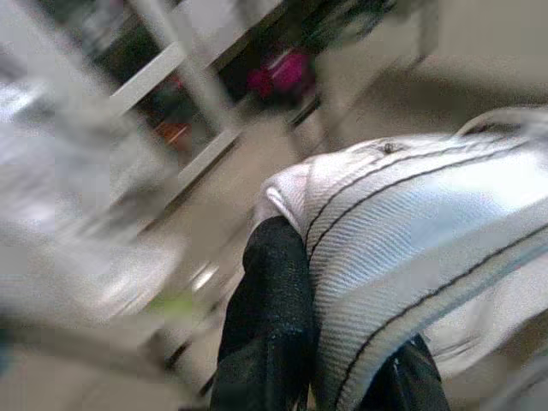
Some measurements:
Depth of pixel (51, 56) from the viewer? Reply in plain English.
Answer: Somewhere near 863 mm.
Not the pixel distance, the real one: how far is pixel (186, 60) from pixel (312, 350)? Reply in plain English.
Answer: Straight line: 1153 mm.
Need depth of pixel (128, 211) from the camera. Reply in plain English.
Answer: The camera is 439 mm from pixel (128, 211).
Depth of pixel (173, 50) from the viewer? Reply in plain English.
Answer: Somewhere near 1027 mm.
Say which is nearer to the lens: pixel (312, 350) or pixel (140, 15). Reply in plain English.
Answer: Pretty sure it's pixel (312, 350).
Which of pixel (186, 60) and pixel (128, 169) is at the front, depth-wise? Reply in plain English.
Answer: Pixel (128, 169), it seems.
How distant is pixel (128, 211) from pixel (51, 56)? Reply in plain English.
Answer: Just about 687 mm.
